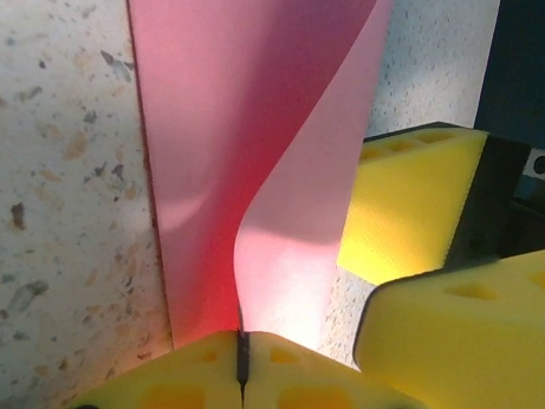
(1) Checking: how far is the paper at [250, 83] from my camera right now in centimetres? Digits only.
Solution: 9.4
(2) What is the distance between the camera and the spot at pixel [341, 367] in centimetres? Digits only.
Solution: 7.5
(3) At what distance from the camera does the spot at pixel [459, 406] appear in centimetres? Digits only.
Solution: 6.7
